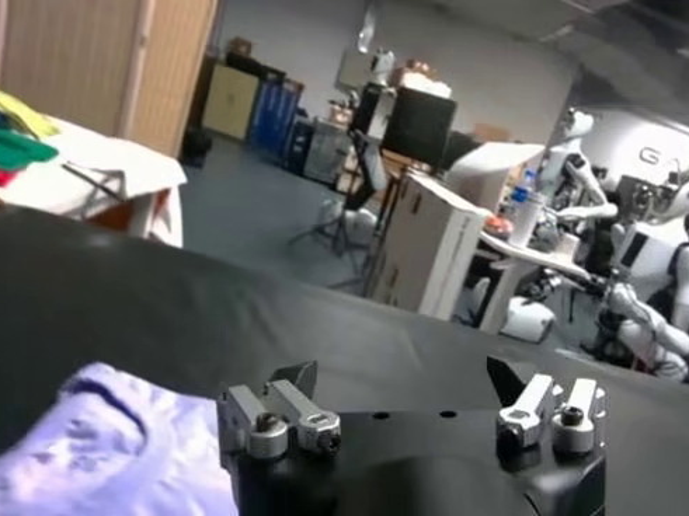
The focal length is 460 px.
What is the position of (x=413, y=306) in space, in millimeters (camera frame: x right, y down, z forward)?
(223, 156, 1472)

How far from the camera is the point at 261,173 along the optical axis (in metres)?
5.597

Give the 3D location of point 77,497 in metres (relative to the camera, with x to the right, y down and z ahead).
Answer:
(-0.136, 0.123, 0.247)

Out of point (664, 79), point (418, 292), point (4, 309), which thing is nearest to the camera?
point (4, 309)

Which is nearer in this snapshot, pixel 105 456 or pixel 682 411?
pixel 105 456

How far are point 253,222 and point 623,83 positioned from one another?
5.171 meters

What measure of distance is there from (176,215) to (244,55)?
6081 mm

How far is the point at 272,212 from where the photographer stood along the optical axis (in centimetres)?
409.7

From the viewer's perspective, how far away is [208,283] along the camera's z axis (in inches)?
21.95

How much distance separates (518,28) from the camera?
5.830 meters

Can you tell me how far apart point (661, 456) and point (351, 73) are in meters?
6.523

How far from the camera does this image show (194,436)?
31.9cm

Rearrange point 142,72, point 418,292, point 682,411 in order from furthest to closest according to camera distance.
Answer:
point 142,72, point 418,292, point 682,411

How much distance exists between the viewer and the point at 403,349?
0.547 metres

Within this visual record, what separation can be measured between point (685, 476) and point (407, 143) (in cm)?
190.2

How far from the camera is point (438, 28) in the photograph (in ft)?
19.752

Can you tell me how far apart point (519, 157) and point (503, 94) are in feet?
13.889

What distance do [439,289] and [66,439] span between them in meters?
1.209

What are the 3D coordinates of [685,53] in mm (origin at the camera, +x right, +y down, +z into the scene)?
(4266, -2557, 5356)

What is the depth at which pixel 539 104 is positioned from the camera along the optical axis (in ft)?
19.863

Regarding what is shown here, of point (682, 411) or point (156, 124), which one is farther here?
point (156, 124)

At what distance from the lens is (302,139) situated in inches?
259.75

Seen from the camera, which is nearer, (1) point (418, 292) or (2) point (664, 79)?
(1) point (418, 292)
